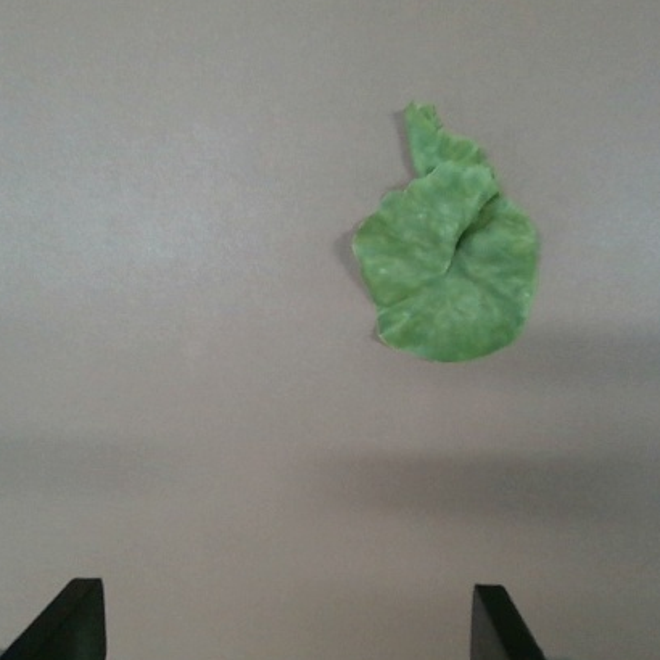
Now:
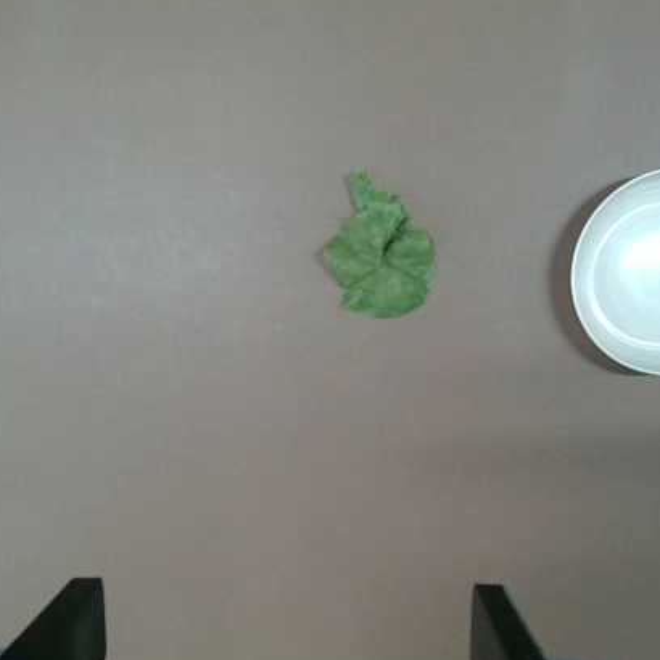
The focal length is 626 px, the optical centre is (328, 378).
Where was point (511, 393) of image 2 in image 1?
[643, 499]
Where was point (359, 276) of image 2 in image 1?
[410, 288]
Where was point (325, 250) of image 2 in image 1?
[354, 238]
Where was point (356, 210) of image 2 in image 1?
[413, 172]
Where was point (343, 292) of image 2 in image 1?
[379, 312]
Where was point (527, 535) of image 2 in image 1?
out of view
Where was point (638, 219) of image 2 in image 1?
out of view
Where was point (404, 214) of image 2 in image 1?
[497, 187]
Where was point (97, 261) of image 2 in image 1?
out of view
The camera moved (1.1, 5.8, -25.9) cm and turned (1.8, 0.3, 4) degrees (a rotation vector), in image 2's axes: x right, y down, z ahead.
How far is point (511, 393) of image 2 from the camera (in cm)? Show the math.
Match in image 1: (643, 499)
Lens distortion: small
With the camera's turn undone = (643, 499) rotated by (-1.8, -0.3, -4) degrees = (649, 497)
Shift in x = 649 - 511 = 138 px
Pixels from centre = 649 - 328 = 321 px
Depth = (focal length × move right - pixels from centre × move ahead) / shift = (626 × 1.1 - 321 × (-25.9)) / 138 = (688.6 - (-8313.9)) / 138 = 9002.5 / 138 = 65.2 cm
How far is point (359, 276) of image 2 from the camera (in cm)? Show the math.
Match in image 1: (410, 288)
Lens distortion: small
With the camera's turn undone = (410, 288) rotated by (-1.8, -0.3, -4) degrees = (401, 303)
Shift in x = 401 - 359 = 42 px
Pixels from centre = 401 - 328 = 73 px
Depth = (focal length × move right - pixels from centre × move ahead) / shift = (626 × 1.1 - 73 × (-25.9)) / 42 = (688.6 - (-1890.7)) / 42 = 2579.3 / 42 = 61.4 cm
